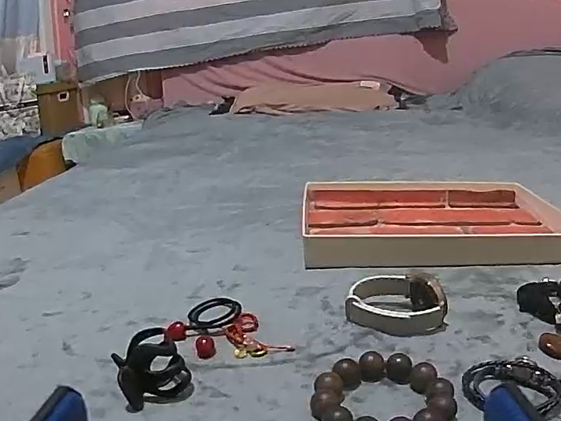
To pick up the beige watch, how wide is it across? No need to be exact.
83 mm
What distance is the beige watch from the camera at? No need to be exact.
386 mm
